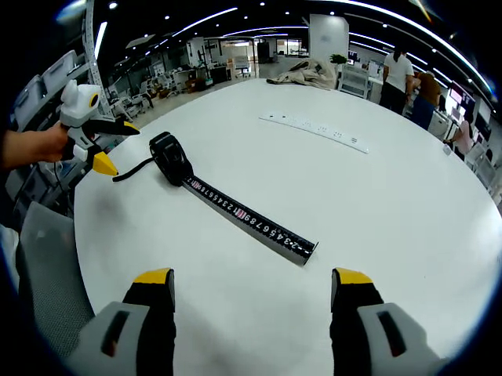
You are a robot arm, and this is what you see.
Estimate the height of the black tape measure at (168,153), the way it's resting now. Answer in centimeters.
~8.1 cm.
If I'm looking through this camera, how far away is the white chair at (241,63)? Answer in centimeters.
~442.1 cm.
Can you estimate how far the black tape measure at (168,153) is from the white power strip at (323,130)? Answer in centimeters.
~35.9 cm.
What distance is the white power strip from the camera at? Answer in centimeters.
~37.7 cm.
